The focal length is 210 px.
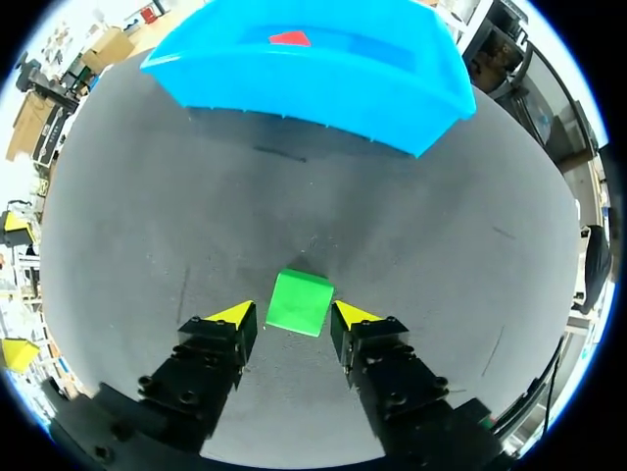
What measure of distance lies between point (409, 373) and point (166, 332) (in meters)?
0.173

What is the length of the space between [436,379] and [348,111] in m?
0.144

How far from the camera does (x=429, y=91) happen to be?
0.068 metres

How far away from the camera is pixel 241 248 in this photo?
0.131 metres

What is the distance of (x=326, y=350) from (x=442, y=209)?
12.6 centimetres

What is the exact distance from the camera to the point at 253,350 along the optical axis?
123 mm

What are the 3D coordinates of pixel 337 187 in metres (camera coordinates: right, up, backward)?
(0.023, 0.027, -0.130)

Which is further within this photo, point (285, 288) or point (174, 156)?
point (174, 156)

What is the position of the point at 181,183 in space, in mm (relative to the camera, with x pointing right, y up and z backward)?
(-94, 37, -140)

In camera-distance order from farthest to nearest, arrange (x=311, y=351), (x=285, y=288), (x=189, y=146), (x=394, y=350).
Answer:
(x=189, y=146), (x=311, y=351), (x=285, y=288), (x=394, y=350)

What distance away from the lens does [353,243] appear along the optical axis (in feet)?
0.414

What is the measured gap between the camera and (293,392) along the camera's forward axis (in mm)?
118

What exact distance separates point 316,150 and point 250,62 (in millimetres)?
74

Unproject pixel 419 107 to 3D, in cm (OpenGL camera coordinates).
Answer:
(6.2, 6.5, -8.3)

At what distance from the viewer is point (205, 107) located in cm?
14.6

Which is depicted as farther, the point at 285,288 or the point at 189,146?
the point at 189,146

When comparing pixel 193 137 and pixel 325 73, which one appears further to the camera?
pixel 193 137

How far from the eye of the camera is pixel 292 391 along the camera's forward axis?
118 millimetres

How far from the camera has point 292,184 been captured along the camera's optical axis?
0.133 metres

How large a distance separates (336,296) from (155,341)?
0.536 feet

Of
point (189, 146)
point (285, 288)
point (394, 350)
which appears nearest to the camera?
point (394, 350)

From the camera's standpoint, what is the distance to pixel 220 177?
0.137m

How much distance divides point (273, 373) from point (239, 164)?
15.1 cm
